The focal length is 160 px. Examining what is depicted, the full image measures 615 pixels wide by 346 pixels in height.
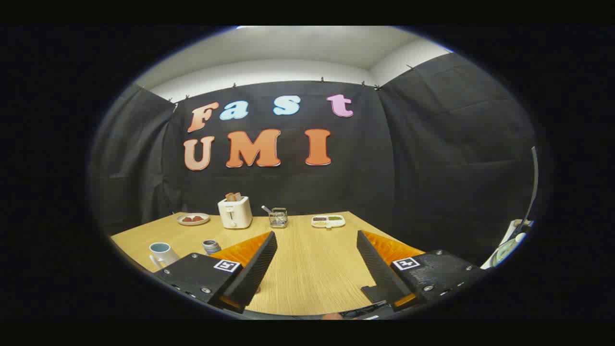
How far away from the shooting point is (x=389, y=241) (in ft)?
0.372

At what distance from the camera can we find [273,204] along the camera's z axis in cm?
96.9

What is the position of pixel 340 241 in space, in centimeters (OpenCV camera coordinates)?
(11.0, 29.4, 54.5)

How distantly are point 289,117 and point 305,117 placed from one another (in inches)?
4.34

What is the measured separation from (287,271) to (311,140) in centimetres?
86.9

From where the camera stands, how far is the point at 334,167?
1.004 meters

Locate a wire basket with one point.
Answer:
(278, 217)

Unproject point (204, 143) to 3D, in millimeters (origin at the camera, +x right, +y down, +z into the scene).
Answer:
(-802, -273, 930)

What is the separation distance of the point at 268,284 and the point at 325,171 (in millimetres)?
821

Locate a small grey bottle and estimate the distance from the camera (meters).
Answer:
[211, 246], 0.173 meters

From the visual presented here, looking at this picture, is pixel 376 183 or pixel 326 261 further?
pixel 376 183

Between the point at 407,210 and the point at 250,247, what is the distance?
3.602 feet

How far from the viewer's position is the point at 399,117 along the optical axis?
937 mm

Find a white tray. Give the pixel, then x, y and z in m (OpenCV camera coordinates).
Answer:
[328,221], at (0.085, 0.271, 0.770)

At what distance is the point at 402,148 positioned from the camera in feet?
3.159

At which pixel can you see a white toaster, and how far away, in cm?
(235, 212), 69.0 cm

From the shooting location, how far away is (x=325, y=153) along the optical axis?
100.5 cm

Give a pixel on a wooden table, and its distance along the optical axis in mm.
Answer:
(307, 269), 362 mm

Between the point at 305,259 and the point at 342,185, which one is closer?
the point at 305,259

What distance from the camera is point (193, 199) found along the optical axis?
3.000ft

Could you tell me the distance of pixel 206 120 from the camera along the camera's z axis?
0.932 metres

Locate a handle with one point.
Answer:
(154, 261)
